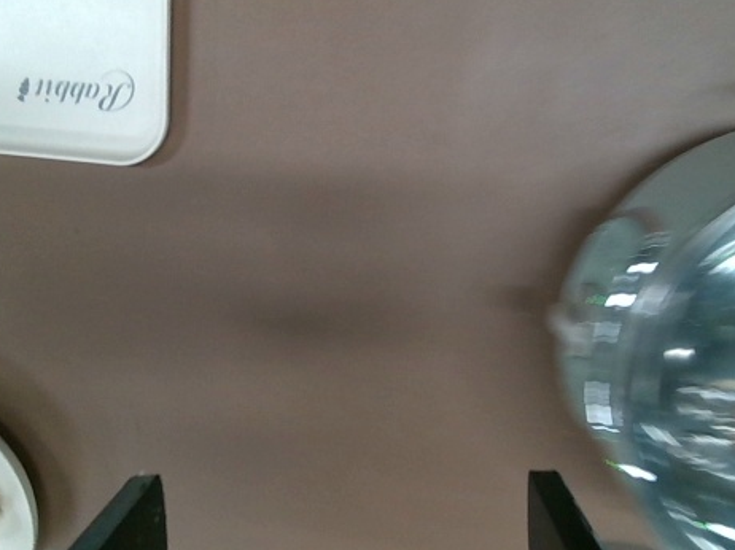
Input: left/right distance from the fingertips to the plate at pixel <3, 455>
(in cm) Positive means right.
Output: -28.1
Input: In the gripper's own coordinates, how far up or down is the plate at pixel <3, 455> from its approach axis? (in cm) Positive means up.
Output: -12.6
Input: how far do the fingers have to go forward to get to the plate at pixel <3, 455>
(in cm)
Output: 29.6
